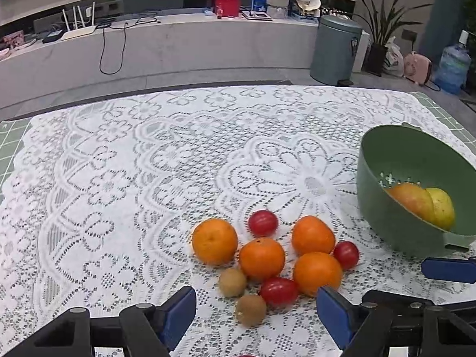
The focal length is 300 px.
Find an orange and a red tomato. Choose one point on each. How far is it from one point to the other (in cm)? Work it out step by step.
Orange: pixel (315, 270), depth: about 26.9 cm
Red tomato: pixel (264, 222), depth: about 32.4 cm
Difference across the image: about 6.2 cm
Depth difference = 32.4 - 26.9 = 5.5 cm
Distance = sqrt(difference across the image^2 + depth difference^2) = sqrt(6.2^2 + 5.5^2) = 8.3 cm
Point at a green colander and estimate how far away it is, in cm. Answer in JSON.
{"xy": [395, 154], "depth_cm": 40.6}
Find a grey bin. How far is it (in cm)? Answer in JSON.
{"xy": [338, 36], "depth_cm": 142.7}
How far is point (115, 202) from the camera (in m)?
0.350
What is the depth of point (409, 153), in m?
0.404
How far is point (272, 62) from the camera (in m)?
1.701
